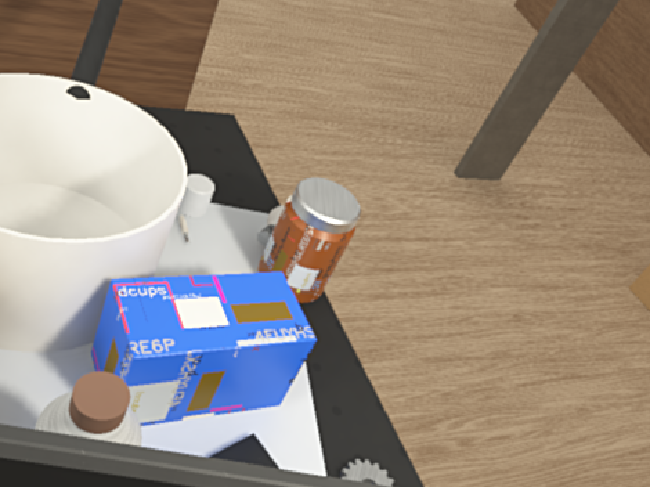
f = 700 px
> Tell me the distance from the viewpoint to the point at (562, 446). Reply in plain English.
Relative to the camera, the point at (562, 446) sits at a depth of 205.0 cm.
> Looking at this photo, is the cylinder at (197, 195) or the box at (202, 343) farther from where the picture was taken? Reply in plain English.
Checking the cylinder at (197, 195) against the box at (202, 343), the farther from the camera turns out to be the cylinder.
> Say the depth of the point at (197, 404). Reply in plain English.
Seen from the camera, the point at (197, 404) lies at a depth of 50.6 cm.
